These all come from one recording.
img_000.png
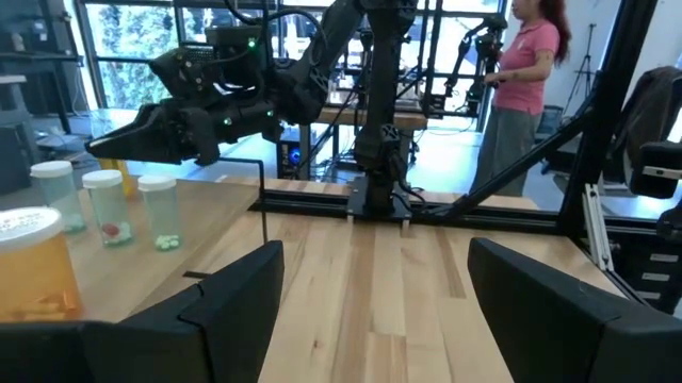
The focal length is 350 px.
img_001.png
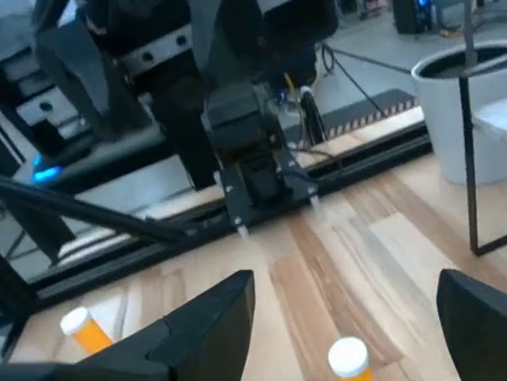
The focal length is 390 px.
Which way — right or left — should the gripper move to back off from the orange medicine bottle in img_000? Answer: right
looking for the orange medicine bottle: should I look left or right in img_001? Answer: right
